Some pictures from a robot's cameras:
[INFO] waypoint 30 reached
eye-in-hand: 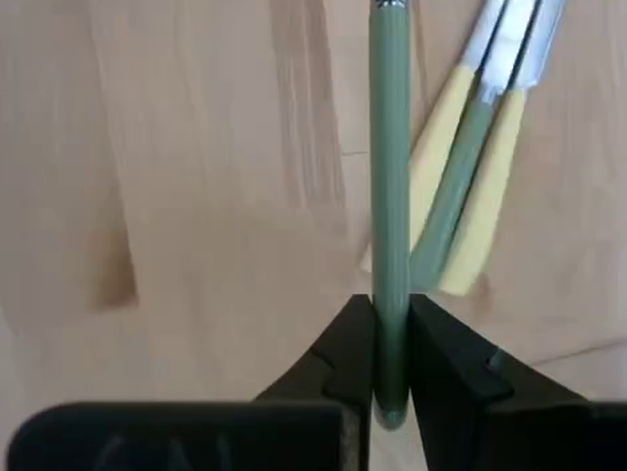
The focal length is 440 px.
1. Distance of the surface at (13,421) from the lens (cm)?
18.6 cm
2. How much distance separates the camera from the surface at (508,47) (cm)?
22.4 cm
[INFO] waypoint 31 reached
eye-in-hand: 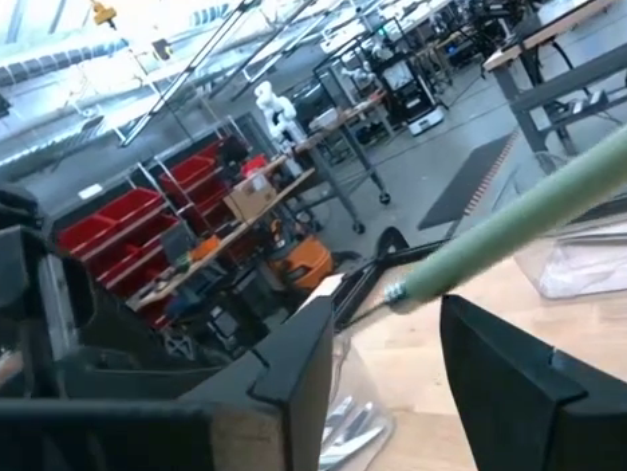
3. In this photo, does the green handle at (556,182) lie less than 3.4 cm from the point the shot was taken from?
no
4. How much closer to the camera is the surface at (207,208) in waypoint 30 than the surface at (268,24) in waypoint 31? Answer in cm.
459.5 cm
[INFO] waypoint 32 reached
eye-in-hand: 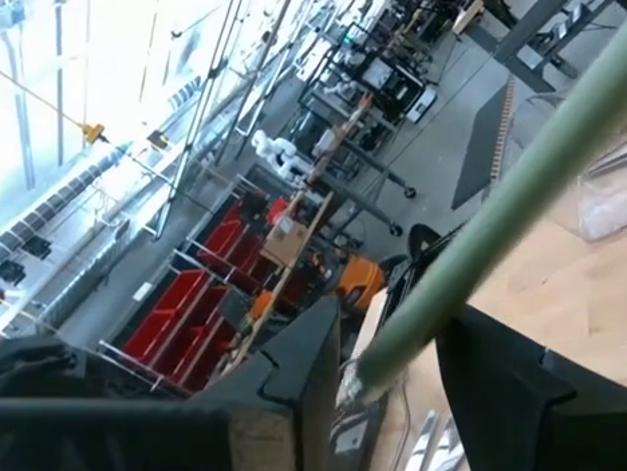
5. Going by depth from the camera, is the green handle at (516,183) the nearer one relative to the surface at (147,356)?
yes
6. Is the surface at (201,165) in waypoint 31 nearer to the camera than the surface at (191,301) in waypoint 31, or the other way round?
the surface at (191,301) in waypoint 31
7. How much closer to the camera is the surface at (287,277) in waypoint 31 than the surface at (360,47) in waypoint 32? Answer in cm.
158.2 cm
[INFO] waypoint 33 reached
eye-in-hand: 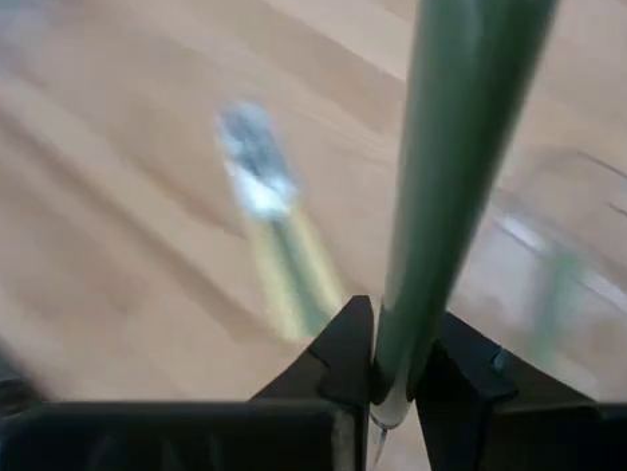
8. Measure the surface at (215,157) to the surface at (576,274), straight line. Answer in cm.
31.9 cm
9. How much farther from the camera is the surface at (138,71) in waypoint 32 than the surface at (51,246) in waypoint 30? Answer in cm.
415.4 cm
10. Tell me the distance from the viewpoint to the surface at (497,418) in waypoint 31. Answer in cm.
7.3 cm
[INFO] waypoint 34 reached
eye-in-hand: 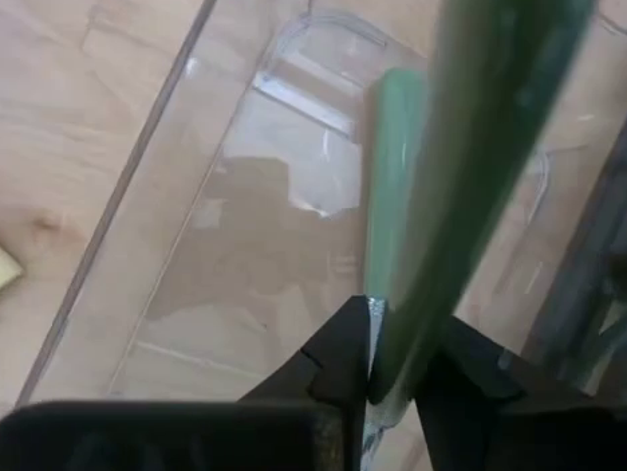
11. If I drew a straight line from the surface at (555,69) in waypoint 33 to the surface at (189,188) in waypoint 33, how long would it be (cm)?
32.8 cm
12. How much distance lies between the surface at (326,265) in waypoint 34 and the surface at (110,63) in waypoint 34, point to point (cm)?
12.4 cm
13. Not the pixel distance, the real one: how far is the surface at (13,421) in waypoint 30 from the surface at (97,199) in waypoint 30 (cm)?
9.8 cm
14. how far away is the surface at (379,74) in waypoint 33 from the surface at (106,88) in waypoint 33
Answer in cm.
26.8 cm
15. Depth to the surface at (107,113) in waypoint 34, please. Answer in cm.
18.4 cm
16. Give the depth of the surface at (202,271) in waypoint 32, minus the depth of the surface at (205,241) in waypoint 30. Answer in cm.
409.8 cm
